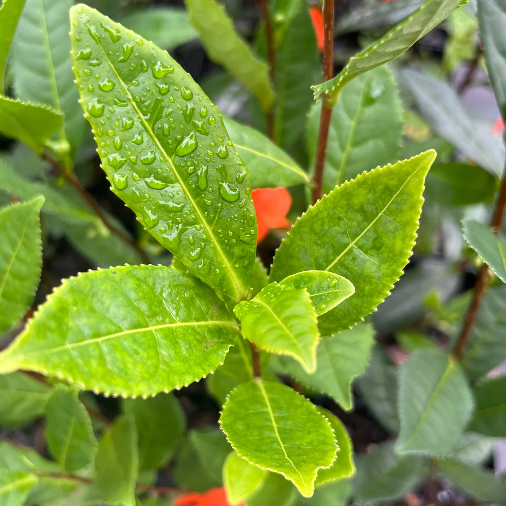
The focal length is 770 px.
In the real world, how wide is the green leaf at (156, 143)? Measure in inches. Tell me briefly. Probably around 1.3 inches.
length the green leaf at (156, 143) please
Measure in inches. Tell me briefly. That's around 3.4 inches.
What distance separates the brown twig at (326, 62) from the camera? Measure in inches. Tell me briefly. Approximately 8.6 inches.
Roughly how far is the green leaf at (156, 143) from the brown twig at (326, 62) in the actual scene? Measure in inches. Tell me briefly. Close to 2.2 inches.
What's the depth of the green leaf at (156, 143) in this frame? Measure in inches. Tell me briefly. The depth is 7.9 inches.
